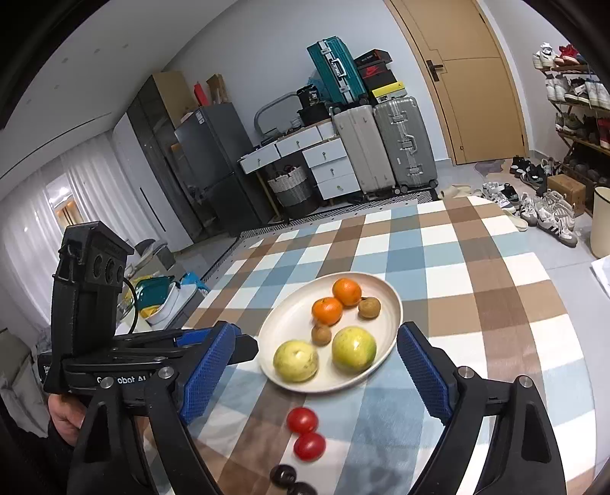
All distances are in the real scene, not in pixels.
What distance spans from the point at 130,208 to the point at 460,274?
3980 mm

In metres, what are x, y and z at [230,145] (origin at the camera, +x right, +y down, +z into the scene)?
(-0.849, -1.178, 2.005)

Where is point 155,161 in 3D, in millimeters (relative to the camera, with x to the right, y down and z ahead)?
(-2092, -1340, 2317)

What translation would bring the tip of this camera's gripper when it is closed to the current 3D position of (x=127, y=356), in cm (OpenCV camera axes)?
(-11.1, 1.8, -3.4)

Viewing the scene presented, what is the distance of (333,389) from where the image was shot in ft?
0.680

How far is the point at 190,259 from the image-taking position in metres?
2.705

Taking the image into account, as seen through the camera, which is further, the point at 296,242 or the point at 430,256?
the point at 296,242

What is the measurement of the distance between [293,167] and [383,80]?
1.099 m

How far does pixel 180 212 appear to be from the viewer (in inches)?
108.78

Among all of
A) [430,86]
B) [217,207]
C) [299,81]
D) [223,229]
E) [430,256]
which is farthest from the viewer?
[223,229]

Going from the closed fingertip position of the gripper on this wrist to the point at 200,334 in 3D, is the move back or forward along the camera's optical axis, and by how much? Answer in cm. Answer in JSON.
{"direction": "forward", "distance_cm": 6.2}

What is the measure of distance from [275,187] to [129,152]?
2.494 m

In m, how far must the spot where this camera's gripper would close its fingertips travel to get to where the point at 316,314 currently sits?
0.178

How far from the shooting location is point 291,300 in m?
0.366

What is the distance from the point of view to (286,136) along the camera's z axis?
5.686 feet

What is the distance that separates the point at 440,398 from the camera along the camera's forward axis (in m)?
0.067

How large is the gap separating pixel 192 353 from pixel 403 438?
0.634 ft

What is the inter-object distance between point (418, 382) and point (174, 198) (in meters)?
3.326

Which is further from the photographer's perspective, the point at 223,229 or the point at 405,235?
the point at 223,229

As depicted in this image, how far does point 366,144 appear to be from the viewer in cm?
158.3

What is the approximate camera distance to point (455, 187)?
135.0cm

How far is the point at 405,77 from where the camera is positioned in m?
1.462

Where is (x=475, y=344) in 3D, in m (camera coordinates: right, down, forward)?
(0.174, 0.087, 0.201)

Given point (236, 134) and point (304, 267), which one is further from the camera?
point (236, 134)

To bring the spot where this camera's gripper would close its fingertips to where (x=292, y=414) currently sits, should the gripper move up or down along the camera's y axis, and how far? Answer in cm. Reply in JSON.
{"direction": "down", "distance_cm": 11.3}

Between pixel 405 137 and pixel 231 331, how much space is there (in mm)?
1762

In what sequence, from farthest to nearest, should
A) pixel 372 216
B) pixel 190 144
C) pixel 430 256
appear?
pixel 190 144 > pixel 372 216 > pixel 430 256
